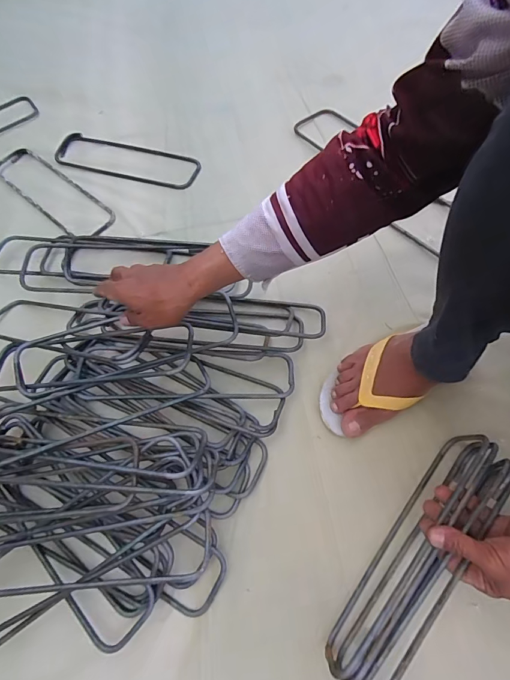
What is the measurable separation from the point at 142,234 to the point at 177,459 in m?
0.41

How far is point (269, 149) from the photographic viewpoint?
2.557 ft

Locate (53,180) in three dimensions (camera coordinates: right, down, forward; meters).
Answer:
(-0.398, -0.315, 0.750)

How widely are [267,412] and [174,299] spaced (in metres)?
0.22

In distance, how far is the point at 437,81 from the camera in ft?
0.82

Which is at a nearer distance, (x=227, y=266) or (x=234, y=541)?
(x=227, y=266)

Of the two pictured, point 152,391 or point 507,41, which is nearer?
point 507,41

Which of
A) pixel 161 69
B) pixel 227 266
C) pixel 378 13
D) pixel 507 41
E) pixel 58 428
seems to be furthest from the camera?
pixel 378 13

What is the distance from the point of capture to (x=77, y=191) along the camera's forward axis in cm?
73.3

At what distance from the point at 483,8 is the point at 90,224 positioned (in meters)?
0.66

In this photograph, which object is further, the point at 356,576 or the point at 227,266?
the point at 356,576

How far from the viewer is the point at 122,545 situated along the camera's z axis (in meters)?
0.43

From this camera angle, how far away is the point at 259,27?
111.0cm

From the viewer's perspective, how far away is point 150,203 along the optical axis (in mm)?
708

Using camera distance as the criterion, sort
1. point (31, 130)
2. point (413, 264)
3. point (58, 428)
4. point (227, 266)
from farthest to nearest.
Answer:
point (31, 130), point (413, 264), point (58, 428), point (227, 266)

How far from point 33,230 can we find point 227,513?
2.013 feet

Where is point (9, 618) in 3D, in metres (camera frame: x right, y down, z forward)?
(-0.257, 0.291, 0.402)

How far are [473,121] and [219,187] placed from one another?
0.54 m

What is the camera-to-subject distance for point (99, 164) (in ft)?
2.47

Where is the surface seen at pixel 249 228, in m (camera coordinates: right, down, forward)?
(-0.005, -0.111, 0.376)

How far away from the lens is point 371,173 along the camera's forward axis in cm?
34.0

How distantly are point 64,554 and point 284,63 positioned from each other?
4.443 ft

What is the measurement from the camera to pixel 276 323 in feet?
1.97
